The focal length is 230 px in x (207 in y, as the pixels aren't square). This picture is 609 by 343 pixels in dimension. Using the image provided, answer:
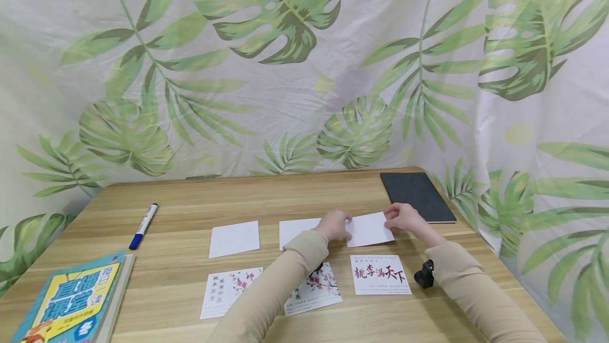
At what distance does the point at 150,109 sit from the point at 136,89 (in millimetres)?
54

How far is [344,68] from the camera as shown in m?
0.559

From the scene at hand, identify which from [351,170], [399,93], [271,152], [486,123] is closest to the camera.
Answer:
[486,123]

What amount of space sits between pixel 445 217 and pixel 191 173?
741 mm

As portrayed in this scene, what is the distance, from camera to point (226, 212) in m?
0.611

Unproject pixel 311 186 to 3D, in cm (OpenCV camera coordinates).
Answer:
(-1.0, 4.9, 69.8)

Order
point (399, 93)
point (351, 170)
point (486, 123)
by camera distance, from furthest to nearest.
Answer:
point (351, 170) → point (399, 93) → point (486, 123)

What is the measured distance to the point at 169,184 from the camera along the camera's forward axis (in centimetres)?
70.5

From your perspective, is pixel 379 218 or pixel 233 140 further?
pixel 233 140

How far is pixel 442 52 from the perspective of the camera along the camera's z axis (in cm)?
55.8

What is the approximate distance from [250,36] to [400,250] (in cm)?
62.7

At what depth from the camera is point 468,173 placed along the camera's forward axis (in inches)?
24.15

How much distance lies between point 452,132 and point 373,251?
425mm

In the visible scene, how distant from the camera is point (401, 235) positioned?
1.781 ft

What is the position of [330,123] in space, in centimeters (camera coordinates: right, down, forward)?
(4.4, -15.5, 66.6)

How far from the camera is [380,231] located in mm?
553

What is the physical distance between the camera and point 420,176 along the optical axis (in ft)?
2.454

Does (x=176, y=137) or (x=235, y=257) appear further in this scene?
(x=176, y=137)

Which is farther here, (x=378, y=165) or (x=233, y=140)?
(x=378, y=165)

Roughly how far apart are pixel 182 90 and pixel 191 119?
0.084 m

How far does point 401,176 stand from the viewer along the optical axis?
2.455 ft

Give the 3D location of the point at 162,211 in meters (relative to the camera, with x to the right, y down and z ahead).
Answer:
(-0.405, 0.118, 0.612)

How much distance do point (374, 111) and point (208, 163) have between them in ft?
1.708
